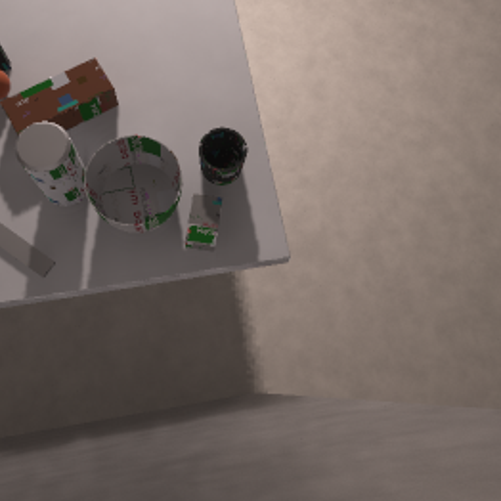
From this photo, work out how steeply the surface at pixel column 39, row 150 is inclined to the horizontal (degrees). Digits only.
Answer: 0
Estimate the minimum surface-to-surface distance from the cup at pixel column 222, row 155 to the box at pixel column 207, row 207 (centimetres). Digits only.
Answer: 2.7
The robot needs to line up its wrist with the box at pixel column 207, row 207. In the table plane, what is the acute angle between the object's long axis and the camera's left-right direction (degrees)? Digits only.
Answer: 83
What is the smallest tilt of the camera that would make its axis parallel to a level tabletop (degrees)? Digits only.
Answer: 73
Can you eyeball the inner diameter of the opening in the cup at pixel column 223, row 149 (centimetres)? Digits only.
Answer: 5.7
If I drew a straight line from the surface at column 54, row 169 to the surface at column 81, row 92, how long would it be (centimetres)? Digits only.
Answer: 16.7
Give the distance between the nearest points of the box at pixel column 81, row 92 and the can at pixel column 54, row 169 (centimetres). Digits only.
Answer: 4.5
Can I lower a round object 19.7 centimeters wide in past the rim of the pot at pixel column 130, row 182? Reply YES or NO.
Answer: NO
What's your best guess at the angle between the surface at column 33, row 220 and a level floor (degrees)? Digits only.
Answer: 0
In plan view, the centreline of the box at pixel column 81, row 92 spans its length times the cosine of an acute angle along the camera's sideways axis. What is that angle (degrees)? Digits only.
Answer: 32
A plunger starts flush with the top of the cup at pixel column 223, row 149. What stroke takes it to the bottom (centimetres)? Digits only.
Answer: 4.9
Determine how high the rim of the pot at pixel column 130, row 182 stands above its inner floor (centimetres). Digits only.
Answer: 6.0
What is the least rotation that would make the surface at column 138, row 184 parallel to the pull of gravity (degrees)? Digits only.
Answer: 90
